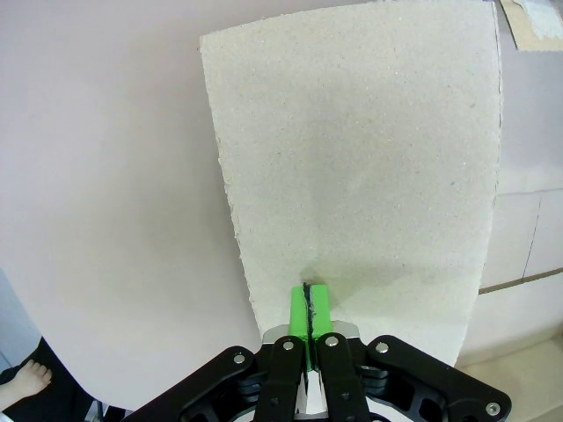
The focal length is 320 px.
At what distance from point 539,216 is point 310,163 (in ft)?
0.78

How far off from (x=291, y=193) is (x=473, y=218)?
0.08 meters

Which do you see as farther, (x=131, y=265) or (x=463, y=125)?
(x=131, y=265)

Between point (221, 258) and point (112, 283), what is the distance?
0.13m

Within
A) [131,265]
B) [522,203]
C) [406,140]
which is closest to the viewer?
[406,140]

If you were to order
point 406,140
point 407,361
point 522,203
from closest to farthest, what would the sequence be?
point 407,361 < point 406,140 < point 522,203

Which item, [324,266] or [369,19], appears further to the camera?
[324,266]

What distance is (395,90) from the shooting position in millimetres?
104

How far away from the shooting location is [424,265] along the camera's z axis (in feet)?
0.43

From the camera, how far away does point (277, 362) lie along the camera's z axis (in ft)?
0.30

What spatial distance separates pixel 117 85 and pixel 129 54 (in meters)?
0.03

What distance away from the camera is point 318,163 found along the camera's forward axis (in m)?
0.12

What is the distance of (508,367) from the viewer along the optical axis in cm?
27.7

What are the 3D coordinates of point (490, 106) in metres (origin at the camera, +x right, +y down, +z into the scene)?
(0.078, -0.040, 0.095)

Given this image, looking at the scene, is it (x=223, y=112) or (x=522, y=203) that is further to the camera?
(x=522, y=203)

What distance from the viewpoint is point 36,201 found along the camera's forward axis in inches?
9.94

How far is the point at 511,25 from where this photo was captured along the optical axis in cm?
15.5

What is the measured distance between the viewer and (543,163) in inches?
7.66

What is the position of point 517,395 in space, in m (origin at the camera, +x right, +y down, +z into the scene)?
(0.264, 0.200, 0.238)

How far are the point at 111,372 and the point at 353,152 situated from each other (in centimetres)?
43.0

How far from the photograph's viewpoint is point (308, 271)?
5.78 inches

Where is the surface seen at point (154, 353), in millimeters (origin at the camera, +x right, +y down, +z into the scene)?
(-145, 162, 326)

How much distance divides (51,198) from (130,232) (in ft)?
0.31
